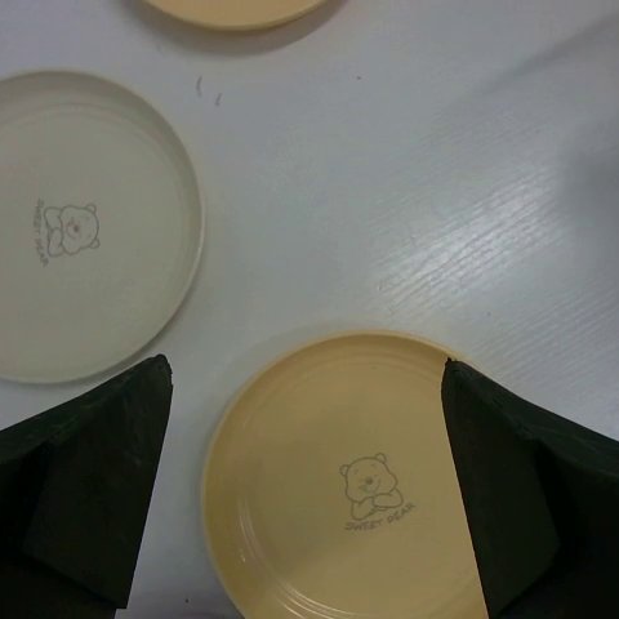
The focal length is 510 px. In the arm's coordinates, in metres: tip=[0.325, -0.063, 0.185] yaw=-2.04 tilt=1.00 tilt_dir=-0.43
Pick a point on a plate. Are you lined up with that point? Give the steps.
Plate: pixel (59, 218)
Spot straight below the gripper: (336, 375)
Offset right in the picture ~ -0.181 m
Offset up in the picture ~ 0.103 m
Picture right, in the arm's axes = (cos(yaw), sin(yaw)) = (cos(-2.04), sin(-2.04)) = (-0.452, -0.892)
Picture up, in the arm's axes = (-sin(yaw), cos(yaw)) = (0.892, -0.452)
Move = offset right * picture right + offset up * picture up = -0.181 * (-0.452, -0.892) + 0.103 * (0.892, -0.452) = (0.174, 0.115) m
New position = tip + move = (0.325, -0.063) + (0.174, 0.115) = (0.499, 0.052) m
Length of the move = sqrt(0.174**2 + 0.115**2) = 0.209 m
Lined up (within 0.02 m)? 0.209 >= 0.02, so no
